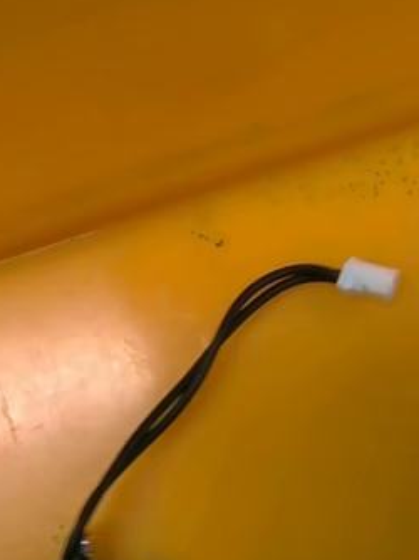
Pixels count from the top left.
Depth to the point at (124, 47), please. [inches] Reply in plain English.
That's 3 in.

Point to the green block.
I can't find the green block in this picture.

Where in the image can you see the white connector?
(367, 280)

distance the point at (31, 20) and the point at (418, 10)
[inches] Reply in plain English.
My estimate is 2 in.

